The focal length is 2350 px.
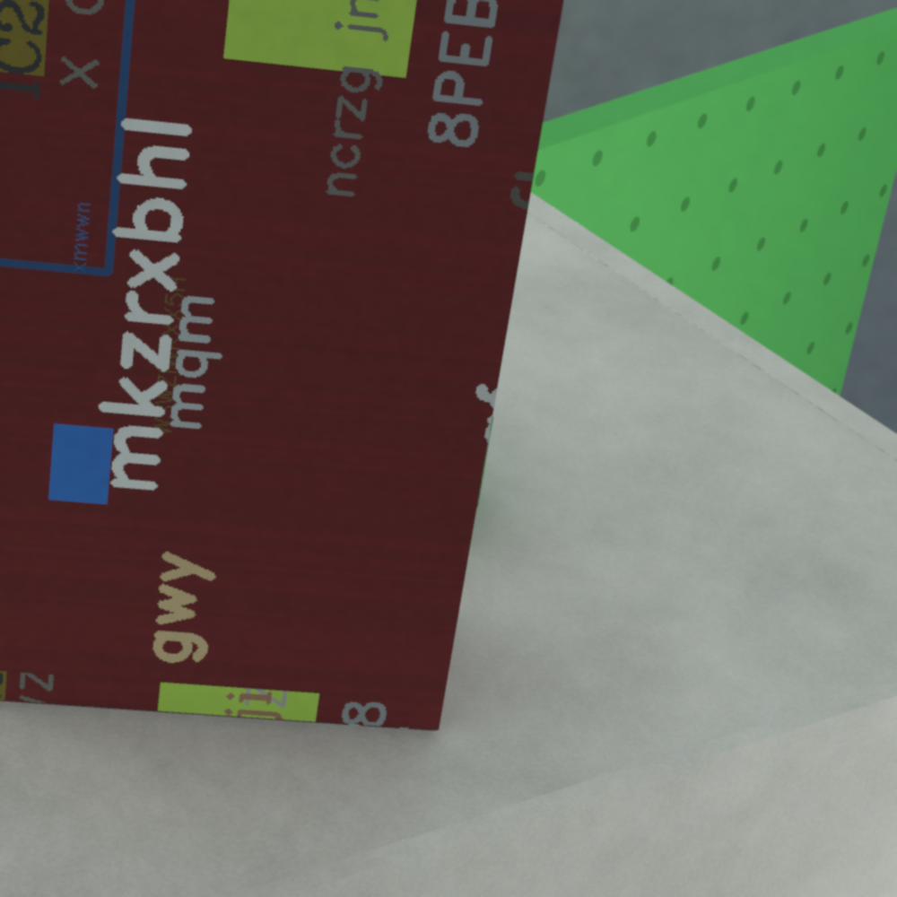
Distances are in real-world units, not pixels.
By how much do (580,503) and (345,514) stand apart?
119 mm

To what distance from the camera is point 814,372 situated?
1407mm

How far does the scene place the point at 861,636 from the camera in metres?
0.491

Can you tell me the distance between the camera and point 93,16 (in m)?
0.366

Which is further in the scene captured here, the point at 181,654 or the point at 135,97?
the point at 181,654

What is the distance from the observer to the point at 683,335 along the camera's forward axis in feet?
1.997

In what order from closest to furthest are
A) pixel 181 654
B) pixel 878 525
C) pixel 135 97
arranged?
1. pixel 135 97
2. pixel 181 654
3. pixel 878 525

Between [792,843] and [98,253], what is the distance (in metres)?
0.192

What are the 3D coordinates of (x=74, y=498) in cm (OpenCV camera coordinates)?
(-6.5, 0.9, 40.8)

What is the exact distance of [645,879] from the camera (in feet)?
1.482

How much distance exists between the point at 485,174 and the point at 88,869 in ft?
0.435

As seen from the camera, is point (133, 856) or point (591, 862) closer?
point (133, 856)

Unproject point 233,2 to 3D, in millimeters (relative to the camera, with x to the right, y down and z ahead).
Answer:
(-34, -70, 367)

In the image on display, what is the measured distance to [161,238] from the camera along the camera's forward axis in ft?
1.265

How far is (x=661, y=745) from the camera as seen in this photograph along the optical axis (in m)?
0.446

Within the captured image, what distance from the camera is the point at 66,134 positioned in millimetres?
375

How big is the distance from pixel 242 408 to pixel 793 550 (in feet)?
0.537

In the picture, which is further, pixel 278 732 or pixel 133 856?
pixel 278 732

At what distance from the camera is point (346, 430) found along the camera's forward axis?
1.332 feet

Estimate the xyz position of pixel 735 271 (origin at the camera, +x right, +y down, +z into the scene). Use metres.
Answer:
(0.155, -0.096, 1.270)

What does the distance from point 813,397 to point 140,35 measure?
264 millimetres

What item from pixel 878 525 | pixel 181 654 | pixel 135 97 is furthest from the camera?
pixel 878 525

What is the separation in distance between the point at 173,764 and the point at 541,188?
688 millimetres
